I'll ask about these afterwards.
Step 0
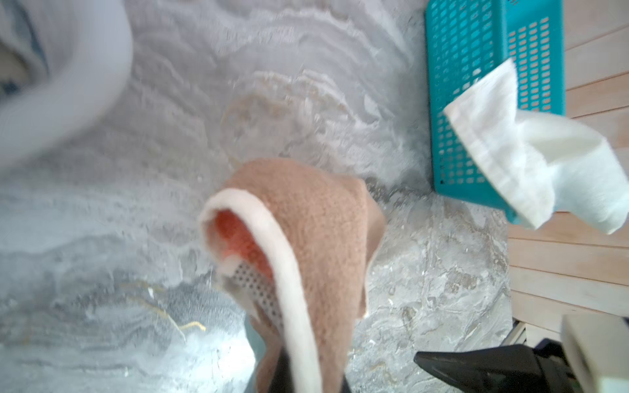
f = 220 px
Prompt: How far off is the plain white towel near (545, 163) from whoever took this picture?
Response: Approx. 0.26 meters

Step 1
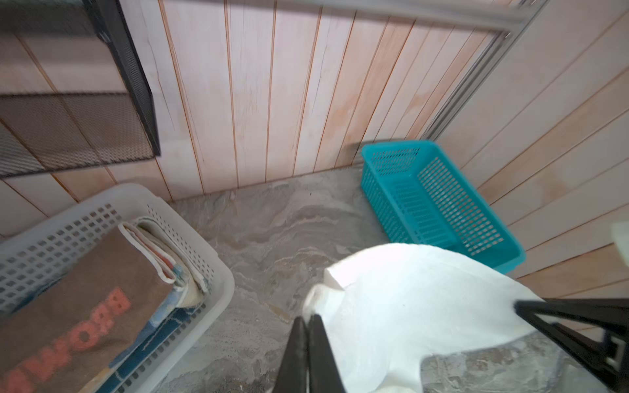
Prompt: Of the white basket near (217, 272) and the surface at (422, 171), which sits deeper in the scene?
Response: The surface at (422, 171)

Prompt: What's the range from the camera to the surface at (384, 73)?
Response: Approx. 0.48 meters

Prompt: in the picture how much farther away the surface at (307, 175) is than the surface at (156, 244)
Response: Approx. 0.25 meters

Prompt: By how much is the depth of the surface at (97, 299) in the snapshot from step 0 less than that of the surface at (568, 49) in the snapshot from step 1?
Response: 0.30 meters

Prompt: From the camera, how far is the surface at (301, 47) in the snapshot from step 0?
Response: Approx. 0.23 meters

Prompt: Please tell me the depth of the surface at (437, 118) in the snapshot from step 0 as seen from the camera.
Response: Approx. 0.33 meters

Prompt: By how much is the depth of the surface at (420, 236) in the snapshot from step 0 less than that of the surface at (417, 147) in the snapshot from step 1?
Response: 0.28 meters

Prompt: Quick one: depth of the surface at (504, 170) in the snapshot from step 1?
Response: Approx. 0.59 meters

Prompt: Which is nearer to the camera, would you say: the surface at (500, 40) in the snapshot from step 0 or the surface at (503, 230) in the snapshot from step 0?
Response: The surface at (500, 40) in the snapshot from step 0

